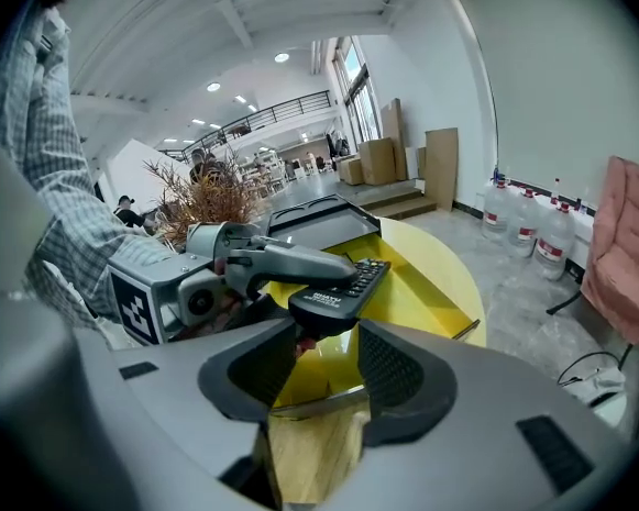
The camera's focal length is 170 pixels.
Where along the depth axis is the point at (454, 212), counting from the camera, in m? -> 1.58m.
Which is closer to the camera if you compare the point at (410, 188) and the point at (425, 201)? -> The point at (425, 201).
Need the camera-distance difference: the point at (367, 190) minus the point at (434, 181). In m, please. -> 0.54m.
Give me the depth of the point at (384, 93). In m, please. -> 2.02m.
How far is the point at (378, 212) from where the picture was taken, in m? -> 2.04m.
